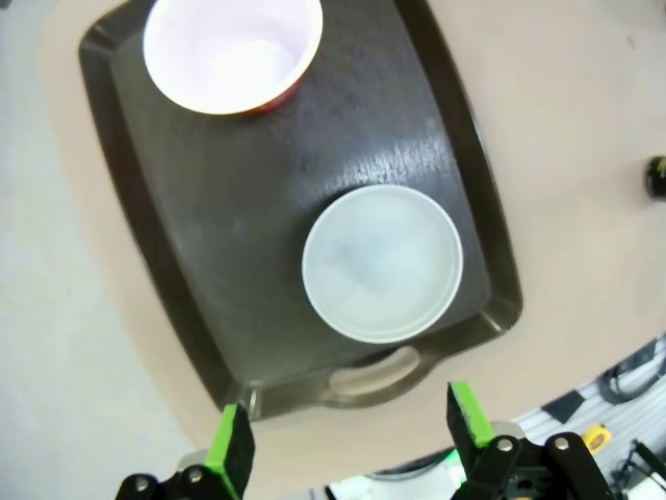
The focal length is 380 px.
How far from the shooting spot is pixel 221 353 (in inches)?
12.98

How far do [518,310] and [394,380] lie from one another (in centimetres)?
13.2

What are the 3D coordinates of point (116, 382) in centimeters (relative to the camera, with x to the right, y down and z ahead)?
(-33.4, 19.6, 49.3)

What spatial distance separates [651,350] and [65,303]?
1.021 metres

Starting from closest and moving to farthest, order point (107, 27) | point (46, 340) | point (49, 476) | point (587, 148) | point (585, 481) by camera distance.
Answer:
point (585, 481) → point (107, 27) → point (587, 148) → point (46, 340) → point (49, 476)

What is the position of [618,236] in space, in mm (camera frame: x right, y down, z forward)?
(306, -20, 322)

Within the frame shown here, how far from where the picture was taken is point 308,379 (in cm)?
33.6

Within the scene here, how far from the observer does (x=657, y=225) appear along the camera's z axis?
320 mm

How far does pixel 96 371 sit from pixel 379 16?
60.0 cm

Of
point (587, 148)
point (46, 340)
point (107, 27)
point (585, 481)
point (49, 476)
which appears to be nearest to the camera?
point (585, 481)

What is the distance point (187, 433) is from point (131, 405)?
0.732 feet

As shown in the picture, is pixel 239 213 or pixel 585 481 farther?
pixel 239 213

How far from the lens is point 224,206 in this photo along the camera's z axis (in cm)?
30.1

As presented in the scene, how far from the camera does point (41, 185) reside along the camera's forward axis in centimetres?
47.8

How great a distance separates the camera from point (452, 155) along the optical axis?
29.9 cm

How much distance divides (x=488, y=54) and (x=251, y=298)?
0.302m

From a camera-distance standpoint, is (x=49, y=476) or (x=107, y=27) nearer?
(x=107, y=27)

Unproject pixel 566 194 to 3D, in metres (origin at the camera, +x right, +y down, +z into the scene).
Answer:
(0.224, -0.059, 0.311)

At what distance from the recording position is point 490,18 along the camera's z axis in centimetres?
27.4

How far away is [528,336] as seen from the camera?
34.1 cm

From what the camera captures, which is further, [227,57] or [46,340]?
[46,340]

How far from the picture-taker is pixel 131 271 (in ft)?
1.025

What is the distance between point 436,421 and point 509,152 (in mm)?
274
